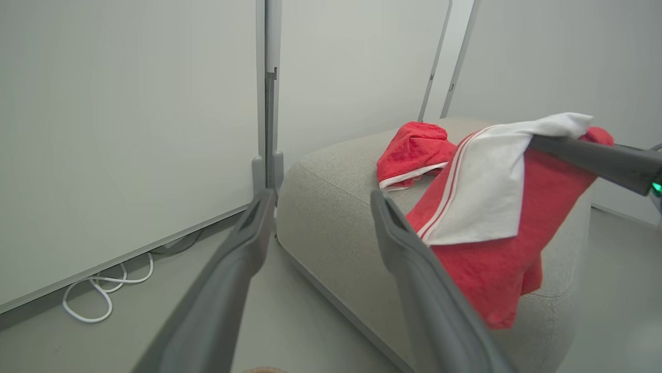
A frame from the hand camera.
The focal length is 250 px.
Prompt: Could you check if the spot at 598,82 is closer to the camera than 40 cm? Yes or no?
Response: no

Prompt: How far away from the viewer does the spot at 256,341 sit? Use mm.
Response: About 529 mm from the camera.

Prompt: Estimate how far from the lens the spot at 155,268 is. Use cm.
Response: Its depth is about 66.5 cm.

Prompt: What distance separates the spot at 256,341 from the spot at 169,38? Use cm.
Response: Straight line: 65.7 cm.

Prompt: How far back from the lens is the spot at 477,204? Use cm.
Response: 18.2 cm or so.

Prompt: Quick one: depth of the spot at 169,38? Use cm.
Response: The depth is 50.2 cm.

